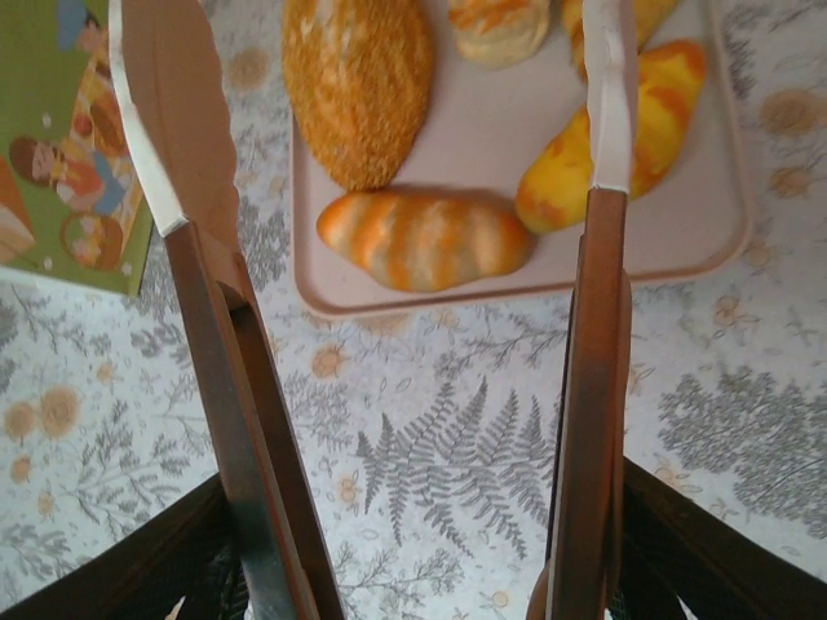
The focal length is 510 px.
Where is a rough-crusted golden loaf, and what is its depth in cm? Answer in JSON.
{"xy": [357, 57], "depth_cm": 28.8}
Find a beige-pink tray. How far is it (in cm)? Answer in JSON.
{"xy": [492, 119], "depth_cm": 31.9}
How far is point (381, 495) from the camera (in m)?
0.305
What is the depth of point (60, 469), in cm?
37.9
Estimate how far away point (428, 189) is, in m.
0.324
